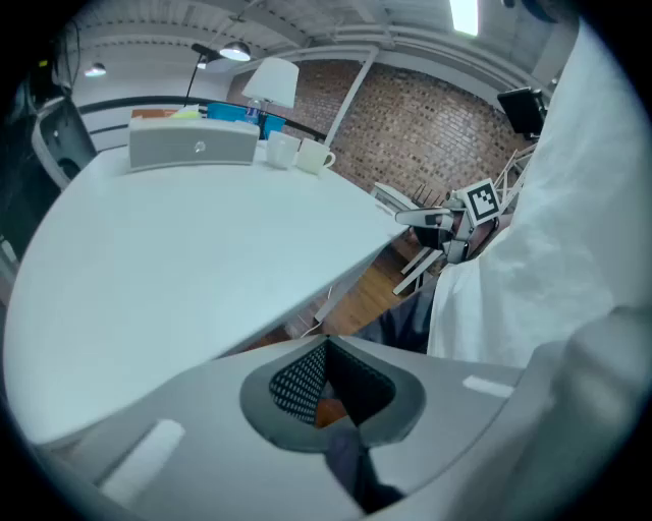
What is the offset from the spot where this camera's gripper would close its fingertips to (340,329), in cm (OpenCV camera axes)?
(9.8, 43.3, 90.3)

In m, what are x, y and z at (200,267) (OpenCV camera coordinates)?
(-0.096, 0.006, 0.099)

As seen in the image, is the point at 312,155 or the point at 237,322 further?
the point at 312,155

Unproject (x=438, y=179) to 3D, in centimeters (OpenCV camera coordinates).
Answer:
(133.4, -94.8, 145.5)

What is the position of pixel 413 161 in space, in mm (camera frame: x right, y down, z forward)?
(1077, -1214, 1553)

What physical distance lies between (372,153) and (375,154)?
0.046m

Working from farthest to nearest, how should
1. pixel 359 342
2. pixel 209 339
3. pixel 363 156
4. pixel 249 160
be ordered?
pixel 363 156
pixel 249 160
pixel 359 342
pixel 209 339

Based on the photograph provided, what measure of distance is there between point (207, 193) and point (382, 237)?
300 millimetres

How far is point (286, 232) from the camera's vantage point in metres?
0.175

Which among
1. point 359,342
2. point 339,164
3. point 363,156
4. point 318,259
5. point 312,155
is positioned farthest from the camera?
point 339,164

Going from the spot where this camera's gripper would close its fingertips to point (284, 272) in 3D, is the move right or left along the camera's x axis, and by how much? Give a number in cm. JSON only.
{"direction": "left", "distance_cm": 4.4}

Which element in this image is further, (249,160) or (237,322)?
(249,160)

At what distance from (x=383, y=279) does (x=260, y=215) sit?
1.654m

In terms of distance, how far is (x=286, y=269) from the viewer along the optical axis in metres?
0.136

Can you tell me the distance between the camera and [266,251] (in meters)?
0.141

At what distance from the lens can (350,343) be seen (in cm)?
9.7

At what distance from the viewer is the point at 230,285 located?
102mm

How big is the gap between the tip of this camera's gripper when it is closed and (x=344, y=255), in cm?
9.9

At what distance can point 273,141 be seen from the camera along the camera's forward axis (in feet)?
1.055

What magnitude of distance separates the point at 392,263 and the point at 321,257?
2047mm

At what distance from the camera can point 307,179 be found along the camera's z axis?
1.213ft

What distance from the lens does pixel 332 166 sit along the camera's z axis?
2207 mm

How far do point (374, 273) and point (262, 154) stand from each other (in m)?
1.517

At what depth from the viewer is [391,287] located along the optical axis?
159.0 centimetres

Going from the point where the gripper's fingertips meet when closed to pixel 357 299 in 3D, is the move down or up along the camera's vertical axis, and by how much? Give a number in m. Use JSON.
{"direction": "down", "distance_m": 0.289}

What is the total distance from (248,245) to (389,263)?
6.719 feet
